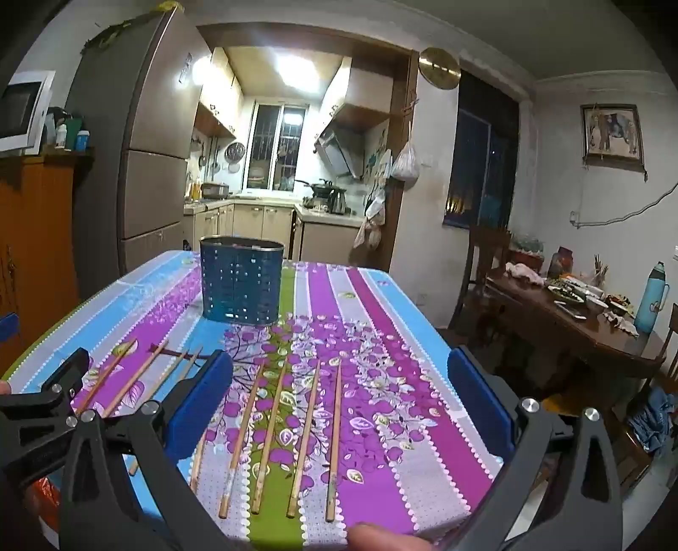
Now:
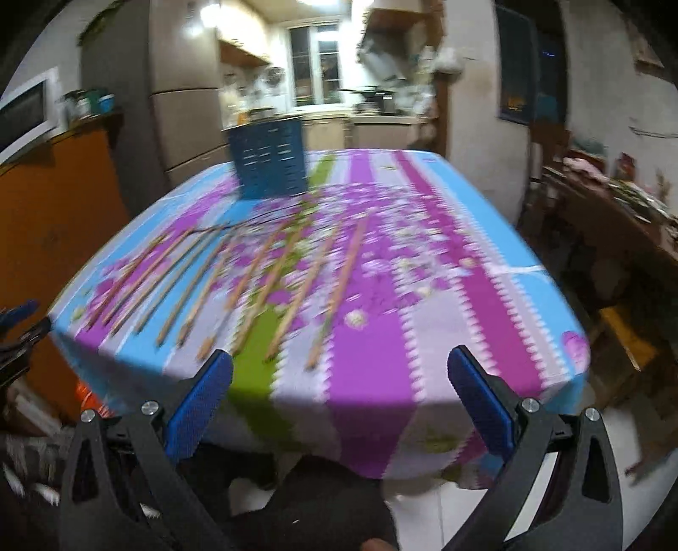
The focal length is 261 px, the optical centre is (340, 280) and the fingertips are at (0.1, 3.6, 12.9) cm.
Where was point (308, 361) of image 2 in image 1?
[327, 515]
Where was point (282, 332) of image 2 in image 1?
[297, 492]
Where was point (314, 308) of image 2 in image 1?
[317, 468]
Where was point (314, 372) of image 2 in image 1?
[334, 522]
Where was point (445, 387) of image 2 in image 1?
[434, 517]
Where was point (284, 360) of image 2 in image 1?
[304, 516]
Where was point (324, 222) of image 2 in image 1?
[302, 368]
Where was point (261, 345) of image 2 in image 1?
[279, 503]
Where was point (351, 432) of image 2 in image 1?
out of view
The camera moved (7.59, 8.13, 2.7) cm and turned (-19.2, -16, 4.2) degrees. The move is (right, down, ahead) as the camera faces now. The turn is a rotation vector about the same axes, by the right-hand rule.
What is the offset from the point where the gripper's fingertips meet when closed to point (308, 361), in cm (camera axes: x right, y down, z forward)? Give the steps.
Match in image 1: (327, 515)
Lens distortion: significant, but it mostly cancels in the depth
Corrected for the turn = (327, 515) rotated by (19.2, 16, -4.2) degrees = (408, 392)
Disparity in x = 408 - 308 = 100 px
Pixels from centre = 408 - 340 = 68 px
Depth = (focal length * move right - pixels from centre * move ahead) / disparity = (261 * 7.59 - 68 * 2.7) / 100 = (1980.99 - 183.6) / 100 = 1797.39 / 100 = 18.0 cm
Right of the camera ≈ -2.3 cm
Down from the camera ≈ 5.8 cm
From the fingertips = (right, down, depth) - fingertips = (-2.3, 5.8, 18.0) - (0.1, 3.6, 12.9) = (-2.4, 2.2, 5.1) cm
Would the fingertips close on that exact spot? no
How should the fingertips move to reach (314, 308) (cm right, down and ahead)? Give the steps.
Match in image 1: (317, 468)
Lens distortion: significant, but it mostly cancels in the depth
Corrected for the turn = (317, 468) rotated by (19.2, 16, -4.2) degrees = (398, 358)
Disparity in x = 398 - 314 = 84 px
Pixels from centre = 398 - 340 = 58 px
Depth = (focal length * move right - pixels from centre * move ahead) / disparity = (261 * 7.59 - 58 * 2.7) / 84 = (1980.99 - 156.6) / 84 = 1824.39 / 84 = 21.7 cm
Right of the camera = (x - centre x) * depth / focal length = (314 - 340) * 21.7 / 261 = -2.2 cm
Down from the camera = (y - centre y) * depth / focal length = (308 - 280) * 21.7 / 261 = 2.3 cm
From the fingertips = (right, down, depth) - fingertips = (-2.2, 2.3, 21.7) - (0.1, 3.6, 12.9) = (-2.3, -1.3, 8.8) cm
Would the fingertips close on that exact spot? no
